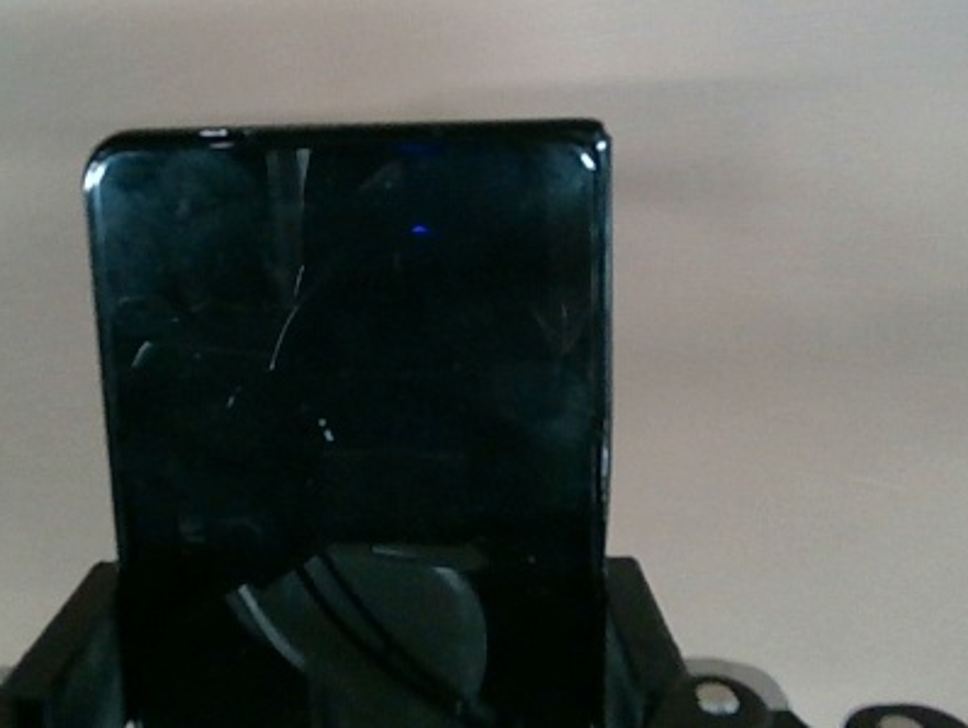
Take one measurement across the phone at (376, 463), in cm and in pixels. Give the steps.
True size ≈ 7.1 cm
Edges: (110, 463), (606, 463)
Size in the image = 606 − 110 = 496 px
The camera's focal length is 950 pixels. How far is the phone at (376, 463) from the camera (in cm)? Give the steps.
Distance = focal length × true size / size in the image = 950 × 7.1 / 496 = 13.6 cm
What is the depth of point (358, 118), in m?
0.20
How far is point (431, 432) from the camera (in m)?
0.13
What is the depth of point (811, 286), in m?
0.22
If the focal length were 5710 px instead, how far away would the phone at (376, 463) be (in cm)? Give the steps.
Distance = focal length × true size / size in the image = 5710 × 7.1 / 496 = 81.7 cm
